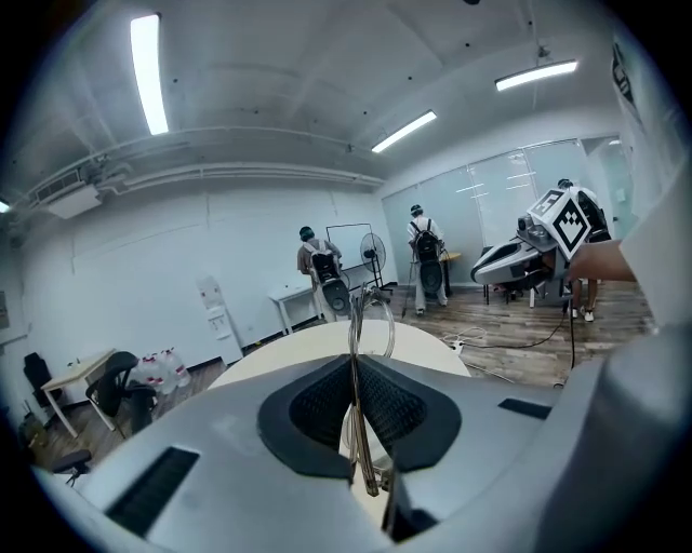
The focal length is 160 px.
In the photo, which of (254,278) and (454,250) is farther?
(454,250)

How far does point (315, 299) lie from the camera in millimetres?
3046

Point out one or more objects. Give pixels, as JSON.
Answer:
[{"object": "glasses", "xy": [355, 337]}]

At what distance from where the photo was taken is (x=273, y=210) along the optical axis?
8.353 ft

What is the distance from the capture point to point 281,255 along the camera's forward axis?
2.65 meters

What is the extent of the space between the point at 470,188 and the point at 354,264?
2.69m

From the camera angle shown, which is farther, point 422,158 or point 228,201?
point 422,158

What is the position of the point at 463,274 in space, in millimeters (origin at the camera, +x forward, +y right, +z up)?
(2840, 2262, 26)

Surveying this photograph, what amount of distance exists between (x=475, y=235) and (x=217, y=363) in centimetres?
482.2

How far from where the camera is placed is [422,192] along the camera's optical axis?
3070 millimetres

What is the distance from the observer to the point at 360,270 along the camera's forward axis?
12.089 feet

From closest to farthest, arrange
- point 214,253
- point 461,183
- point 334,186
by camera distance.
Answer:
point 214,253
point 461,183
point 334,186

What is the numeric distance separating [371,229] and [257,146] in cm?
285.8

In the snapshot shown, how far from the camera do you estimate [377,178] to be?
337.4 cm

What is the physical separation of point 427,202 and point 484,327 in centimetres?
264.4

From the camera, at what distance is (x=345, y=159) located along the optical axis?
327.9 centimetres

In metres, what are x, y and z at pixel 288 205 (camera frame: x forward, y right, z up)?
(2.711, -1.090, 1.274)

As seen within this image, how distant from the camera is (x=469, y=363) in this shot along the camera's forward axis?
3.643 feet
